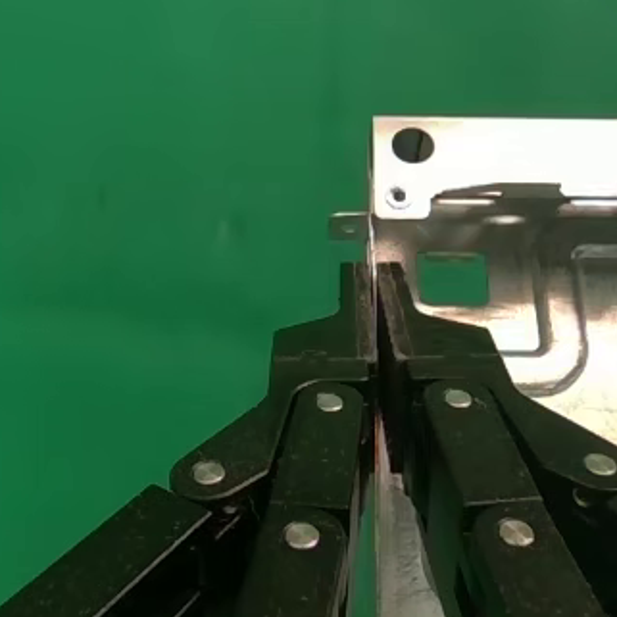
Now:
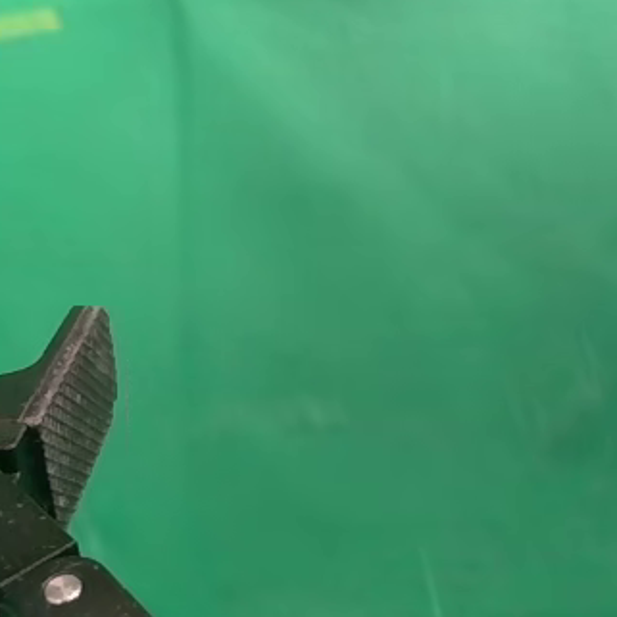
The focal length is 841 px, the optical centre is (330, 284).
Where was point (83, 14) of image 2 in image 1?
out of view
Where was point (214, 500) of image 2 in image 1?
[318, 215]
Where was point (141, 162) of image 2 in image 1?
out of view
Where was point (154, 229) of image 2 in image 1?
out of view
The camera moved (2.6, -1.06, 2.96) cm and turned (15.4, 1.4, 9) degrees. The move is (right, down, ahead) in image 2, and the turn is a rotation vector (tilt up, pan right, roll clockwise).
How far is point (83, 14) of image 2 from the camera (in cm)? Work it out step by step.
Match in image 1: out of view, so can't triangulate
Depth ~ 31.4 cm
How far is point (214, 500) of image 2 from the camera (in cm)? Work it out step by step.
Match in image 1: (318, 215)
Lens distortion: small
Corrected for the turn = (318, 215) rotated by (-15.4, -1.4, -9) degrees = (304, 447)
Disparity in x = 304 - 214 = 90 px
Pixels from centre = 304 - 330 = -26 px
Depth = (focal length * move right - pixels from centre * move ahead) / disparity = (841 * 2.6 - (-26) * 2.96) / 90 = (2186.6 - (-76.96)) / 90 = 2263.56 / 90 = 25.2 cm
